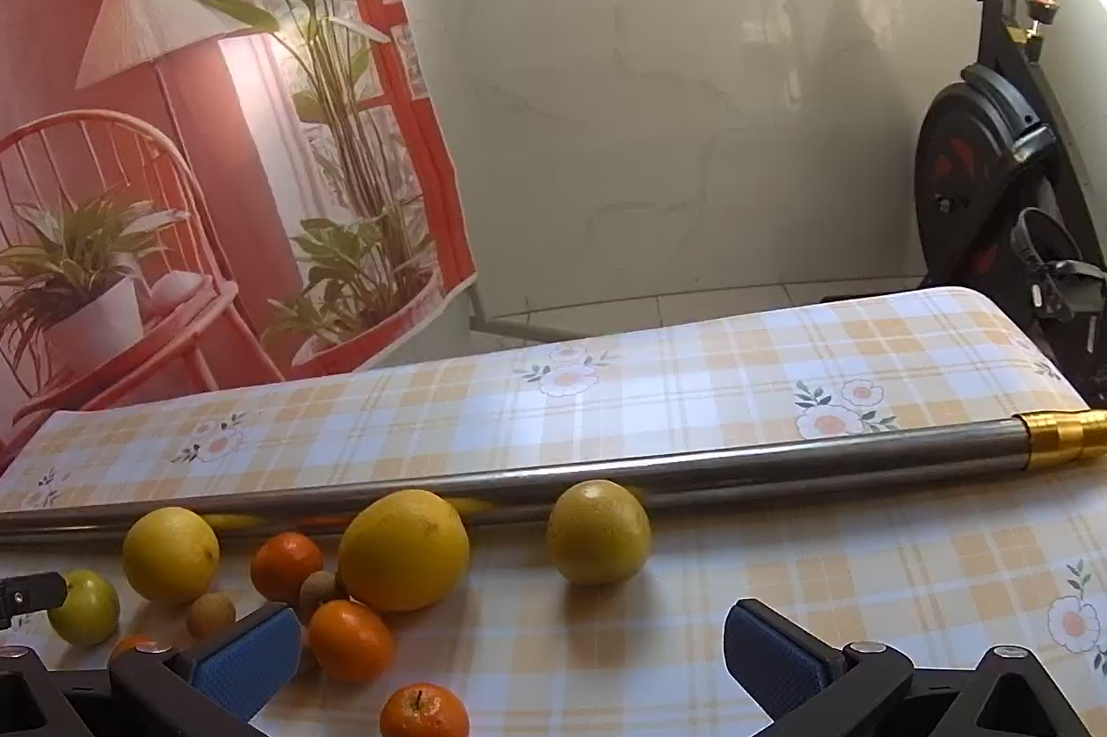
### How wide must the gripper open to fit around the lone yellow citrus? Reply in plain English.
Looks like 0.046 metres.

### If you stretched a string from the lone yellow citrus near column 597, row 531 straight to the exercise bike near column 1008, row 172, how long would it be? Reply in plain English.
Around 0.941 metres.

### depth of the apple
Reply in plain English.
0.314 metres from the camera.

